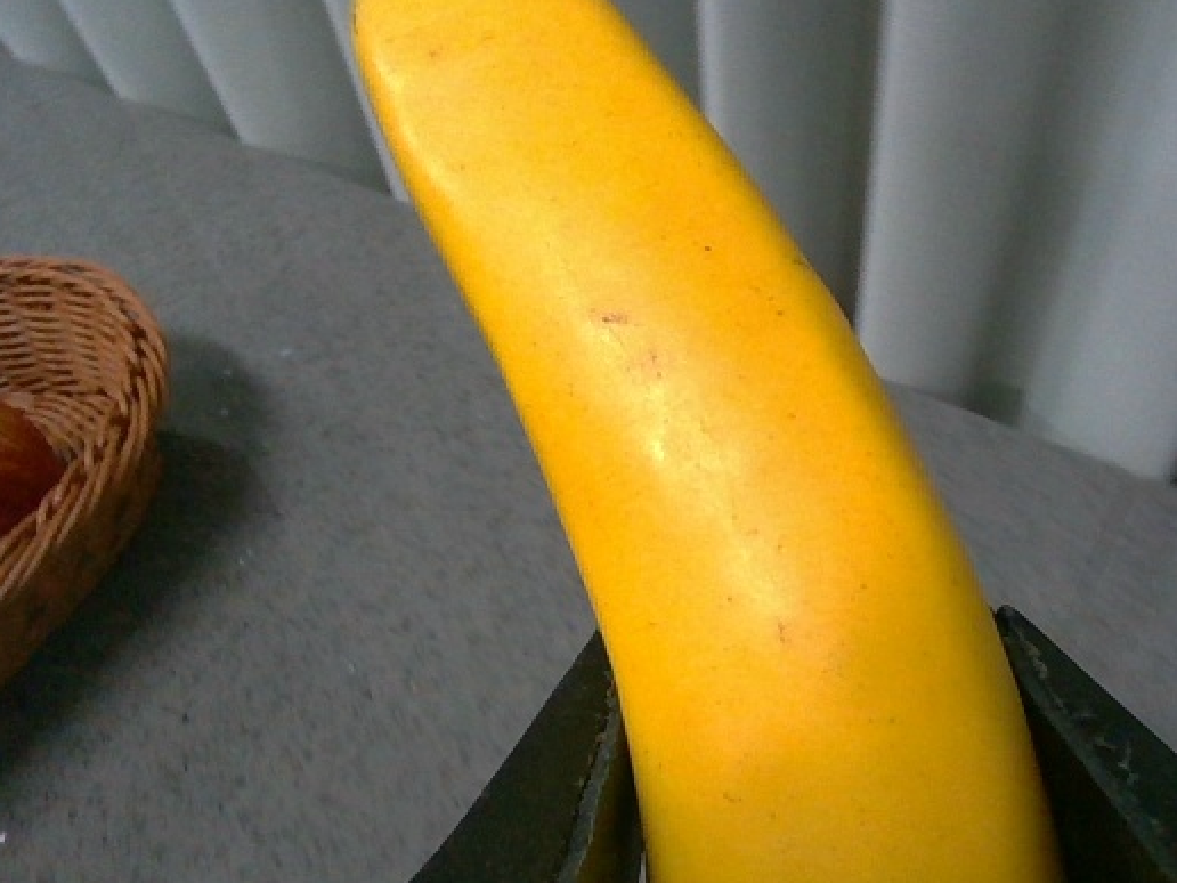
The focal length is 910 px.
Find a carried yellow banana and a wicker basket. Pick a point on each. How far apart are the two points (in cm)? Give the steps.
Carried yellow banana: at (845, 802), depth ≈ 6.6 cm
Wicker basket: at (69, 345), depth ≈ 43.0 cm
Offset across the image ≈ 32.1 cm
Depth offset = 43.0 − 6.6 = 36.4 cm
Total distance = √(offset across the image² + depth offset²) = √(32.1² + 36.4²) = 48.5 cm
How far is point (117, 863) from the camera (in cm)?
30.6
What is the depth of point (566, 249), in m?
0.079
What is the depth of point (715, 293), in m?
0.076
